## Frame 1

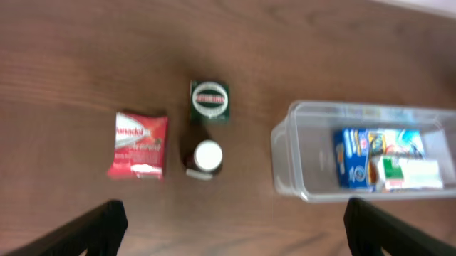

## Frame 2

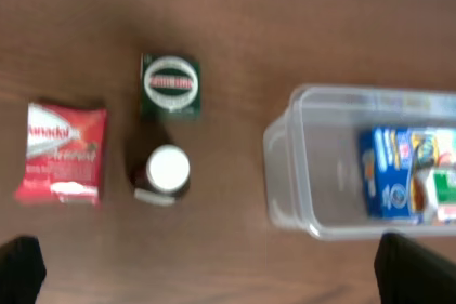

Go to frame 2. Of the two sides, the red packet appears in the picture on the left.
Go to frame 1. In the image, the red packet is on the left.
